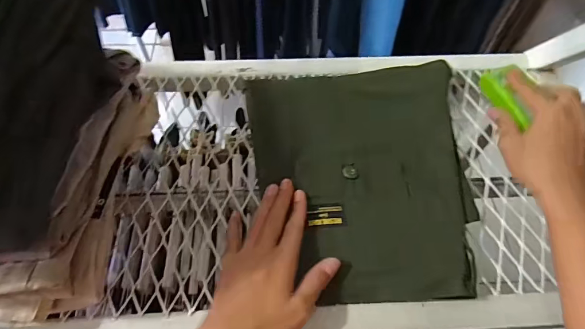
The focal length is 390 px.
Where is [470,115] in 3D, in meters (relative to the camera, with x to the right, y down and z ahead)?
(0.249, -0.069, 0.543)

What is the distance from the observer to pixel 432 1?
1.321 meters

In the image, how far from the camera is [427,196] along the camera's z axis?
44.8 cm

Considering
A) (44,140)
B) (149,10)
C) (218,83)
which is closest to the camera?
(44,140)

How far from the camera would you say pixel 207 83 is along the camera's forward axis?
0.562 meters

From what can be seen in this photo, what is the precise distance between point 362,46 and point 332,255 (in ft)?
4.123

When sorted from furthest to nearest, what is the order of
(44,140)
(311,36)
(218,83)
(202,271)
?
(311,36) → (218,83) → (202,271) → (44,140)

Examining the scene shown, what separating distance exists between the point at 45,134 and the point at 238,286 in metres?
0.214

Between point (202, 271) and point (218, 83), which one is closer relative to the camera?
point (202, 271)

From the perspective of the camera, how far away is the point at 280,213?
42.9 centimetres

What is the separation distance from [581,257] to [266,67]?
44.2cm

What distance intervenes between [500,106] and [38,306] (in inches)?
20.89

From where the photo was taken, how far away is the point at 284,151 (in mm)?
483

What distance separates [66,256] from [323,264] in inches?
9.33

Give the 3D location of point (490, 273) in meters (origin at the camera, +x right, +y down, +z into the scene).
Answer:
(0.220, 0.122, 0.431)

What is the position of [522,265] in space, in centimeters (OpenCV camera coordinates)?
(25.9, 11.3, 43.6)

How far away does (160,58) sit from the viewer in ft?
7.001

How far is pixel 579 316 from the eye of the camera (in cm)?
35.2

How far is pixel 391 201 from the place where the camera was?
449mm

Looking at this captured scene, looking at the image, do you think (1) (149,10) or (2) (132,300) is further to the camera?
(1) (149,10)

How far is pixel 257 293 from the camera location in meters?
0.363

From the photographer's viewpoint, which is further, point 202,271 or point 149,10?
point 149,10

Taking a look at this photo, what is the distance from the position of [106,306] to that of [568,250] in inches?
17.86
